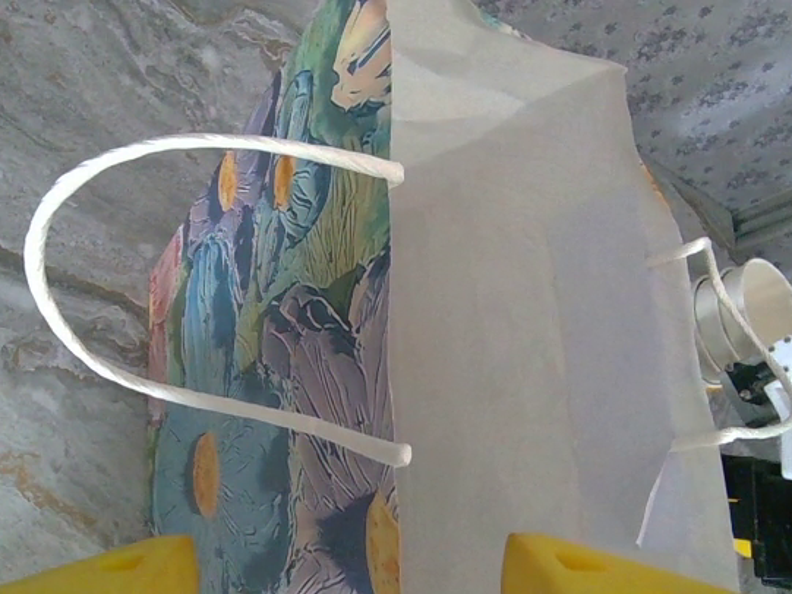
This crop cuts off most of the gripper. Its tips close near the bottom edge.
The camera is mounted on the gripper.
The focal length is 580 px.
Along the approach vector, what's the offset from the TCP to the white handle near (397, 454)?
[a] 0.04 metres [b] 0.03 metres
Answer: b
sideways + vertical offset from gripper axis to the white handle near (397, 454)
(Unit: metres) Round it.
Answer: Right 0.01 metres, up 0.00 metres
